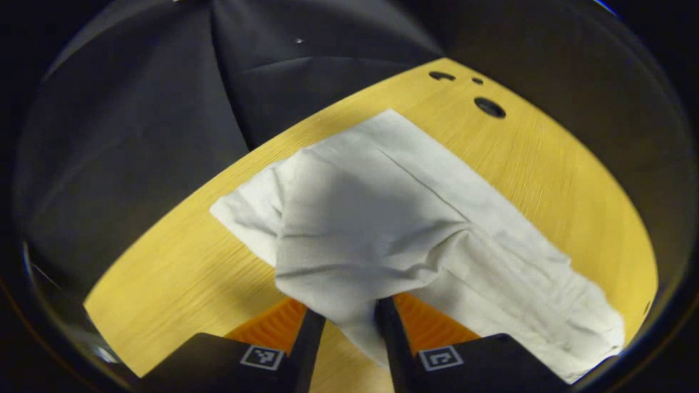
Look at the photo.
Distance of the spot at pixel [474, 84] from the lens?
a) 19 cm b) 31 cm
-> b
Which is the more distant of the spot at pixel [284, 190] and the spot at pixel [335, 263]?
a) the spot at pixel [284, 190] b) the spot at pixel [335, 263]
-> a
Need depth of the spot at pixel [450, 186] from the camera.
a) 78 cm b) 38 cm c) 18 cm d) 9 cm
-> c
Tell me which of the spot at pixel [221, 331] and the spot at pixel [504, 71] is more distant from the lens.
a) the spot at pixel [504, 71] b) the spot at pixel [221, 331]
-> a
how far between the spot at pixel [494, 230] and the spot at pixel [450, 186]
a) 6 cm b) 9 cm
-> a
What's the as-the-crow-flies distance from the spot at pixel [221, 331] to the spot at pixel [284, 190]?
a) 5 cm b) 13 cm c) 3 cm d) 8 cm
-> b
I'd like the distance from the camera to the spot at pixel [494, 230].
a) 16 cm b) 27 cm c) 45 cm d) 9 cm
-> a
